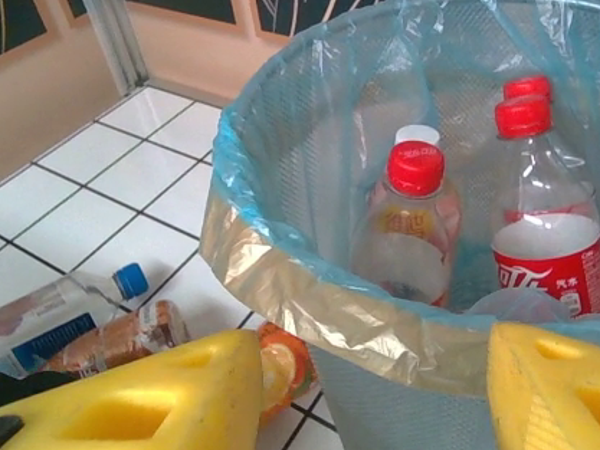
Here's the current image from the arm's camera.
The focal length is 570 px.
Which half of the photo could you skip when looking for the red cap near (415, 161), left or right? left
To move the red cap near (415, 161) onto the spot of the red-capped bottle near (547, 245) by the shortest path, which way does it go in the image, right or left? right
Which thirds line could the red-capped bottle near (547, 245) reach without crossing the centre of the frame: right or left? right
